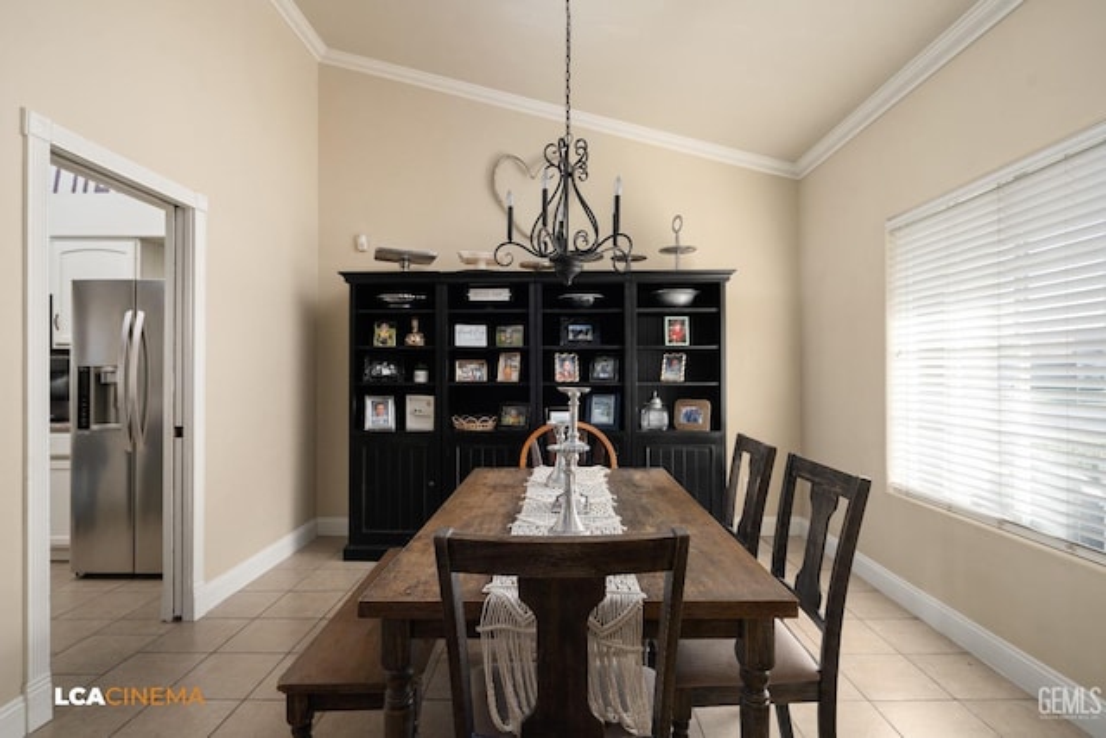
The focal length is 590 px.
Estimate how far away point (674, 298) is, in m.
4.162
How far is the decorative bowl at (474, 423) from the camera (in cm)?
420.3
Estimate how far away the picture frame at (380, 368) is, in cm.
426.2
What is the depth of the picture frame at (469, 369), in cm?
427.3
